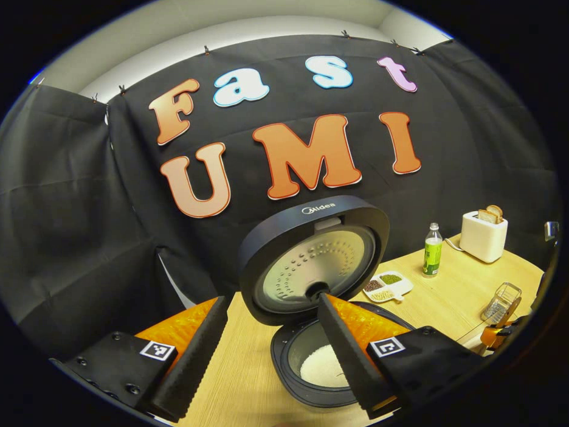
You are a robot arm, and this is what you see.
Operator: distance from pixel x=192, y=107 to pixel x=203, y=283, in millimeters? Roughly is fine. Reply in plain English.
Robot: It's about 992 mm.
Operator: Out of pixel x=323, y=185 and pixel x=162, y=336, which is closer in? Reply in plain English.
Robot: Pixel x=162, y=336.
Operator: Tell me the distance from the viewpoint to pixel x=265, y=172. (Unit: millimeters) Roughly is fine. Reply in plain English.
Robot: It's about 679 mm away.
Operator: Compare the depth of pixel x=192, y=107 and pixel x=203, y=283; which is closer to the camera? Reply in plain English.
Robot: Pixel x=192, y=107.
